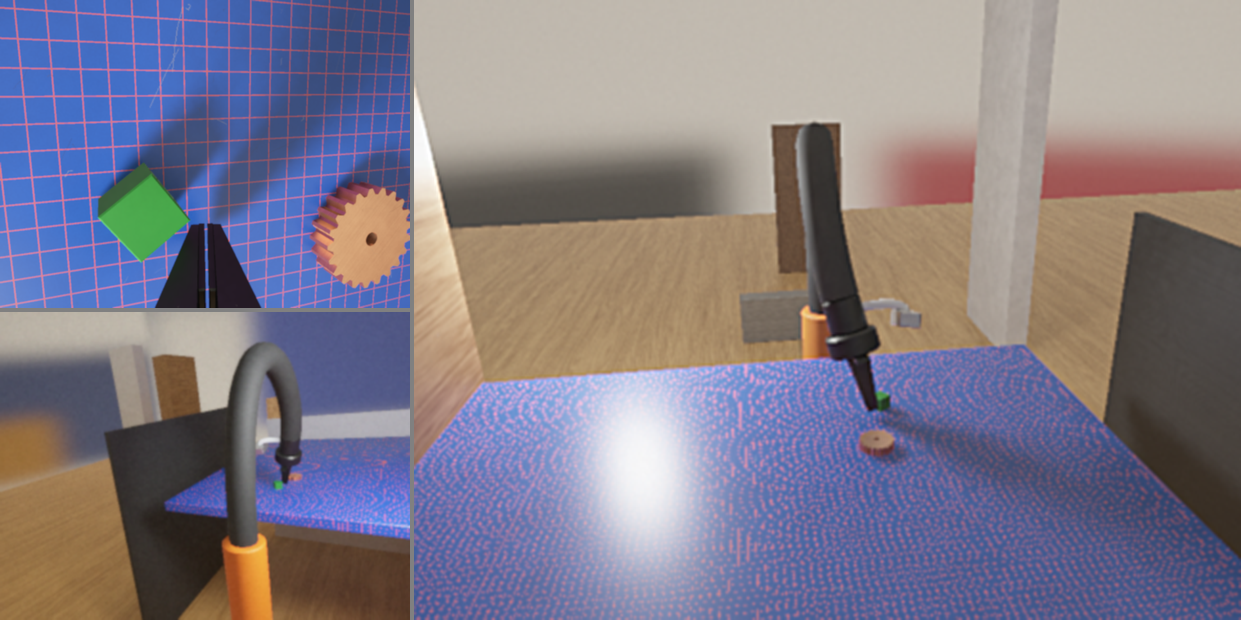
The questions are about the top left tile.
How far must you still advance to be level with the gear? In cm, please. A rough figure will do. Number only.
2
How far apart sideways are the gripper tips and the gear, and in what direction? In cm, please. A rough figure will do.
right 7
